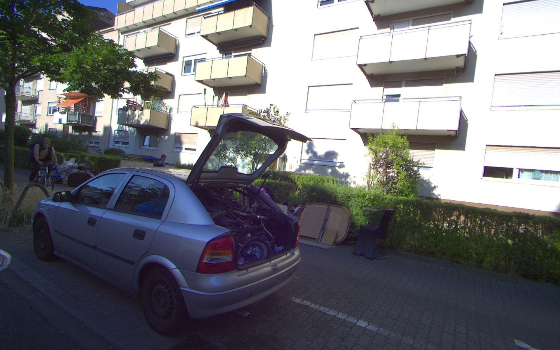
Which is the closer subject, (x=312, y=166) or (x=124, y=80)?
(x=124, y=80)

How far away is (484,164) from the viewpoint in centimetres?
1148

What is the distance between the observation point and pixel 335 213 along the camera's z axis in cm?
675

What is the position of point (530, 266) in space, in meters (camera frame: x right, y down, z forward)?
(4.29, 1.38, 4.97)

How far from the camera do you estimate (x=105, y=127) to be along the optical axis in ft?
86.2

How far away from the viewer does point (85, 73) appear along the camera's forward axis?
5399mm

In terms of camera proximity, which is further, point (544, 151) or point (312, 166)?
point (312, 166)

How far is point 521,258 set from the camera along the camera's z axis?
4.99m

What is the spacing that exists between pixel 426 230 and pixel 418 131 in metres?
7.48

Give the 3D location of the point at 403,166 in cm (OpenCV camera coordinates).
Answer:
(446, -56, 1051)

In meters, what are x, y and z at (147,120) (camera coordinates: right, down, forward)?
(-9.48, -4.24, 20.36)

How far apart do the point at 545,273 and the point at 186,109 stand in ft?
67.6

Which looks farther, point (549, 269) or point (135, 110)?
point (135, 110)

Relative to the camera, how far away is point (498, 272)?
5297 mm

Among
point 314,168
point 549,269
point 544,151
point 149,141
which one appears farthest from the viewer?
point 149,141

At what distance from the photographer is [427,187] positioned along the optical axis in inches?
489

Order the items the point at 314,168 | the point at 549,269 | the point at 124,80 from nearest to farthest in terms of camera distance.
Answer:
the point at 549,269 < the point at 124,80 < the point at 314,168

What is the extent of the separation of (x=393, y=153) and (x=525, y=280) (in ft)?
16.0

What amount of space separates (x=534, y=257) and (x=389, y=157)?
4.89 metres

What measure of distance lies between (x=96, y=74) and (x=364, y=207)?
616 centimetres

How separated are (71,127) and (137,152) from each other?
12.0m

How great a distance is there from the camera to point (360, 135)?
13946 mm

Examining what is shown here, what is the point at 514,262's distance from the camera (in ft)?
16.9
